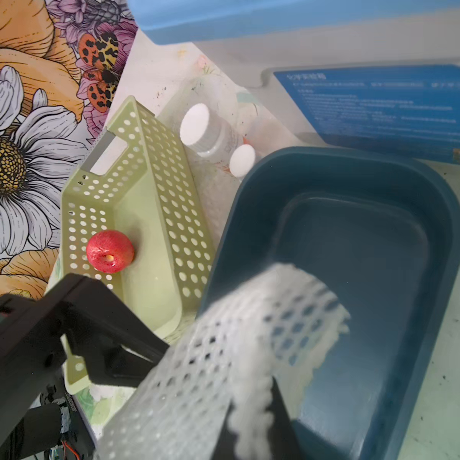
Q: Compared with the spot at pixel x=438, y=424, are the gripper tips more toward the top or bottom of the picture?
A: The gripper tips are nearer the top of the picture than the spot at pixel x=438, y=424.
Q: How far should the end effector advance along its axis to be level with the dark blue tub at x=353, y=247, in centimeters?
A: 14.1 cm along the approach axis.
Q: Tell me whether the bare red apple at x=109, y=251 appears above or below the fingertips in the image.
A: In the image, the bare red apple at x=109, y=251 is above the fingertips.
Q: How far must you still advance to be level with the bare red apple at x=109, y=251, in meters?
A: Approx. 0.261 m.
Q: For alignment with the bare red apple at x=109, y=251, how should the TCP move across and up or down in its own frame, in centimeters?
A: Go 21.4 cm to the left and 9.0 cm down.
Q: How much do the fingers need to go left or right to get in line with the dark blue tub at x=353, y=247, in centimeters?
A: 8.4 cm to the right.
